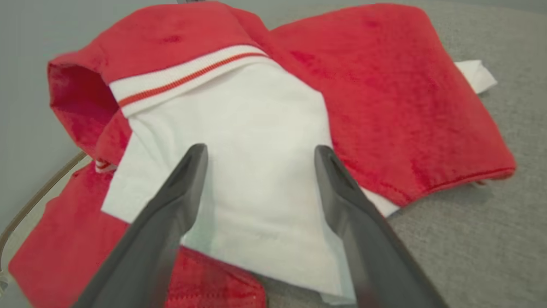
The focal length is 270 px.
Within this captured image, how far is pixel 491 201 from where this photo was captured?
0.127 metres

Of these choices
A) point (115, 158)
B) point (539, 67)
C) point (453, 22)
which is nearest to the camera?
point (115, 158)

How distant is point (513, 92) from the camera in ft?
0.539

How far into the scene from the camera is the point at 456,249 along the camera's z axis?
0.387 ft

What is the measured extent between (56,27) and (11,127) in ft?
0.593

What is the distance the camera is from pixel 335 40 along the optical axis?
14.8cm

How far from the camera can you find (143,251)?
0.063 m

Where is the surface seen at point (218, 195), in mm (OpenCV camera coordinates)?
(-23, 17, 110)

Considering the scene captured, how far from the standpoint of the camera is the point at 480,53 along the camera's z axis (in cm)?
19.2

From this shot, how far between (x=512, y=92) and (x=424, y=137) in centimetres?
9.5

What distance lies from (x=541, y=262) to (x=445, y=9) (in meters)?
0.228

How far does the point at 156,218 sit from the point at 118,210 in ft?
0.185

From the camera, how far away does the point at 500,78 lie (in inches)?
6.83

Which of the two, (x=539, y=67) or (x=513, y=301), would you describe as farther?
(x=539, y=67)

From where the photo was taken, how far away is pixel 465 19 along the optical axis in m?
0.228

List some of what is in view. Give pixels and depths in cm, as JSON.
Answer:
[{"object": "garment", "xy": [258, 116], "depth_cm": 11.7}]

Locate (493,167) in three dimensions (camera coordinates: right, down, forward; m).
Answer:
(0.088, 0.005, 0.110)

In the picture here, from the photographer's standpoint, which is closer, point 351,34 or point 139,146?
point 139,146
